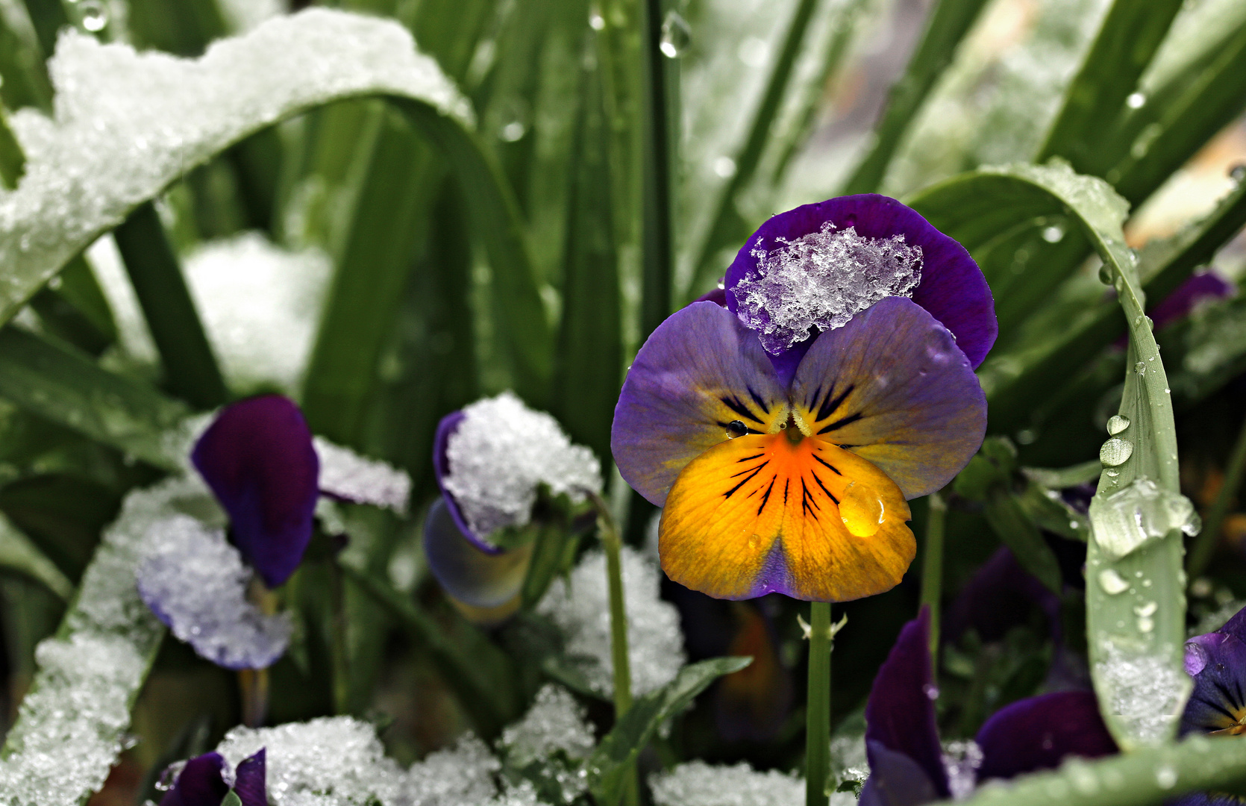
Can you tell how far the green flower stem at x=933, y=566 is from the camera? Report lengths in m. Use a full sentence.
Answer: The distance between the lens and the green flower stem at x=933, y=566 is 0.12 metres.
